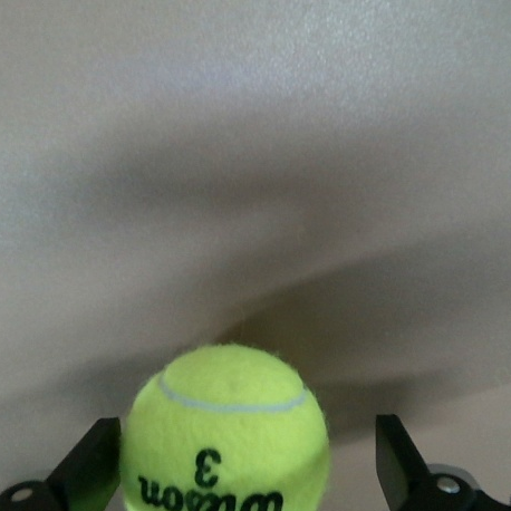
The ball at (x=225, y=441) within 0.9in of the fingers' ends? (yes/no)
no
